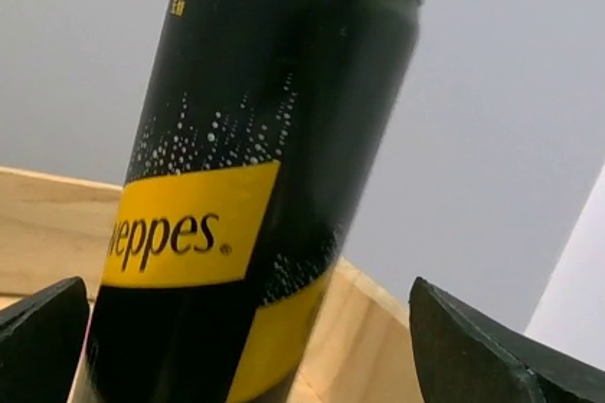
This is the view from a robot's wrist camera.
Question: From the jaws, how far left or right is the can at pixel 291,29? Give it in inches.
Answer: 0.4 inches right

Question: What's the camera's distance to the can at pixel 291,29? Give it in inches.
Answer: 4.3 inches

